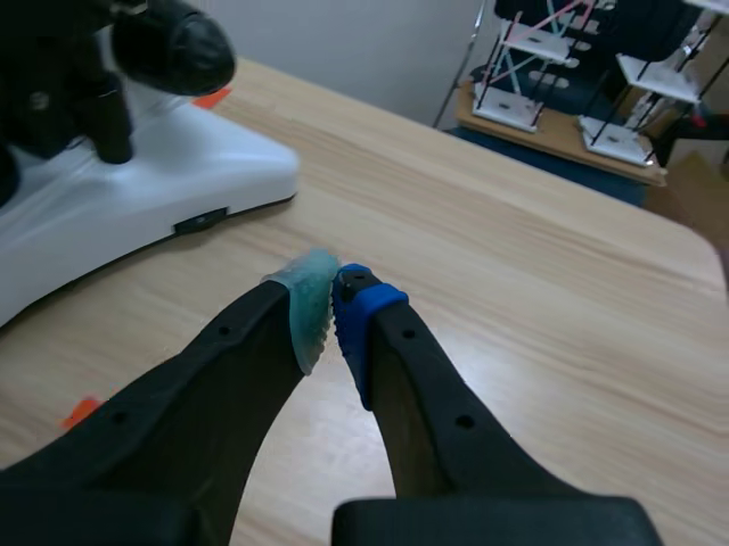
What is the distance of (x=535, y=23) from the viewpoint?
102.6cm

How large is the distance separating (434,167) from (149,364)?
31.4cm

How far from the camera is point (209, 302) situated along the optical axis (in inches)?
12.27

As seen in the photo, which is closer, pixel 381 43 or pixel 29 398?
pixel 29 398

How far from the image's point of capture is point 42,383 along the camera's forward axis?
0.257 meters

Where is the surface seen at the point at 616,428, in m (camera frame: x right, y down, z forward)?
(0.175, 0.113, 0.315)

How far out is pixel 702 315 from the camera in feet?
1.312

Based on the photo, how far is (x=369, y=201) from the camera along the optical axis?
404 millimetres

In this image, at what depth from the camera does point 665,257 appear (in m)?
0.439

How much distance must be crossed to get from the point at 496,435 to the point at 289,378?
0.062 m

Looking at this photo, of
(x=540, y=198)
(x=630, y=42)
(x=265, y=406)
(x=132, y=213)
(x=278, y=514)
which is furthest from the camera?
(x=630, y=42)

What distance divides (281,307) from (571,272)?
358mm

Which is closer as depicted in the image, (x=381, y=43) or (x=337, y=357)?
(x=337, y=357)

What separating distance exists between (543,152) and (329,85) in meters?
0.649

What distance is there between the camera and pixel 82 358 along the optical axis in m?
0.271

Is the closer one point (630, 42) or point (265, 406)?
point (265, 406)

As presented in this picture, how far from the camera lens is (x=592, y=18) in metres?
1.059

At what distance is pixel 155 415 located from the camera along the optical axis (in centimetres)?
6.5

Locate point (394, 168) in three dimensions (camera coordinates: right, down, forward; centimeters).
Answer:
(2.2, -10.0, 43.9)

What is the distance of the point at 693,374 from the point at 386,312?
1.230 ft

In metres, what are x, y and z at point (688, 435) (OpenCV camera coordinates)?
(0.233, 0.121, 0.323)

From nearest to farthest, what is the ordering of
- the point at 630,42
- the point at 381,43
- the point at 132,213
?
the point at 132,213
the point at 630,42
the point at 381,43

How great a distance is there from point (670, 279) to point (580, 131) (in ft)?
2.719
